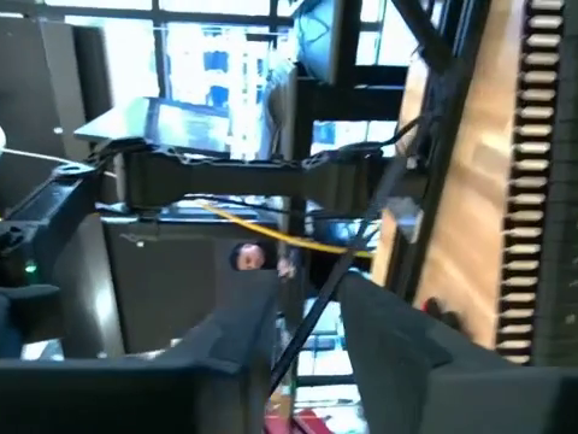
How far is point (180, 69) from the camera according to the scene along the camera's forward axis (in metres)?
3.01

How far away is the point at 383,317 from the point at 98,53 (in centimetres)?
327.3

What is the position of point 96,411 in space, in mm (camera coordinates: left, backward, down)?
(18, -34, 18)

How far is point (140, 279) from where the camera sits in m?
3.57

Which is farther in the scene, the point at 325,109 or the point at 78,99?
the point at 78,99

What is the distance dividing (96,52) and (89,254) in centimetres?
170.8

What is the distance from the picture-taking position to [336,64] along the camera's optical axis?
3.049 ft

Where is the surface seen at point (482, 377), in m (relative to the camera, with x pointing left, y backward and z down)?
(-0.023, -0.047, 0.019)

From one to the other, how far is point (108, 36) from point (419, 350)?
336.3cm

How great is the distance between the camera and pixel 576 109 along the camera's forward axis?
0.28 m

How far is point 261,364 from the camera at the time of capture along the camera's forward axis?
0.07 meters

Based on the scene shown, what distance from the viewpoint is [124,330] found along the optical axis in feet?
12.08

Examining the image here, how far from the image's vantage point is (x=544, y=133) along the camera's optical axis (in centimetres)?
32.3

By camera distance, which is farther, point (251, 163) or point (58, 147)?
point (58, 147)

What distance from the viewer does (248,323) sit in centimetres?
7.1

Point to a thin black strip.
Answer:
[307,326]

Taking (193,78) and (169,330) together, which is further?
(169,330)

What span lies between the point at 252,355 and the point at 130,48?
3308 millimetres
